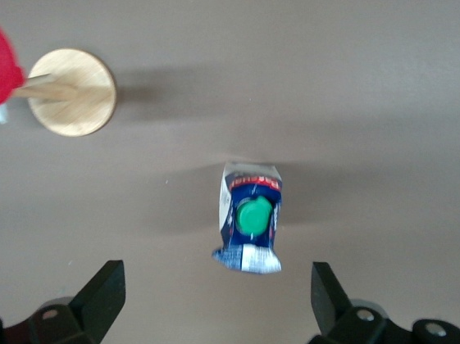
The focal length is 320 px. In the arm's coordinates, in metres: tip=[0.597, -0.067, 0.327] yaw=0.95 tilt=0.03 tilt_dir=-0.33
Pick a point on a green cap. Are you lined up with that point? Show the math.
Green cap: pixel (254, 212)
Spot straight below the gripper: (226, 205)
Error right in the image ≈ 0.028 m
Error up in the image ≈ -0.002 m
Image right, in the arm's axes = (cos(yaw), sin(yaw)) = (cos(0.95), sin(0.95)) = (0.582, 0.813)
Image up, in the arm's axes = (-sin(yaw), cos(yaw)) = (-0.813, 0.582)
Move = error right × image right + error up × image up = 0.028 × (0.582, 0.813) + (-0.002) × (-0.813, 0.582) = (0.018, 0.022) m
Goal = tip + move = (0.597, -0.067) + (0.018, 0.022) = (0.615, -0.045) m
Length of the move = √(0.018² + 0.022²) = 0.028 m
Lined up (within 0.02 m)? 0.028 ≥ 0.02, so no
